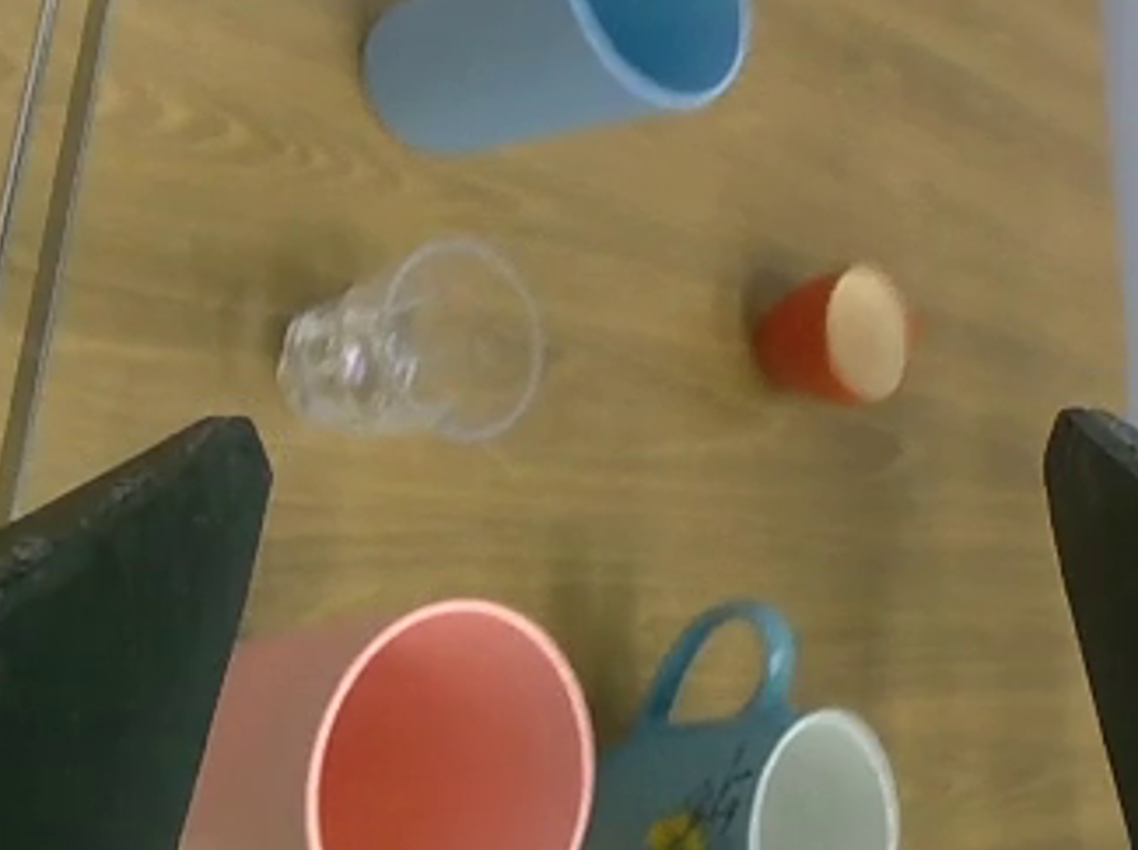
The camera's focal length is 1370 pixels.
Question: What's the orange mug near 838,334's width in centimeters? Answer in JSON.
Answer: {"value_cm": 7.2}

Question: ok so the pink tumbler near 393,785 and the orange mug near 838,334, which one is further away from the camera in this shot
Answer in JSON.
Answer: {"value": "orange mug"}

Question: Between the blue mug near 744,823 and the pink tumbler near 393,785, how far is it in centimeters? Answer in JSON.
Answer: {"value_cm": 11.9}

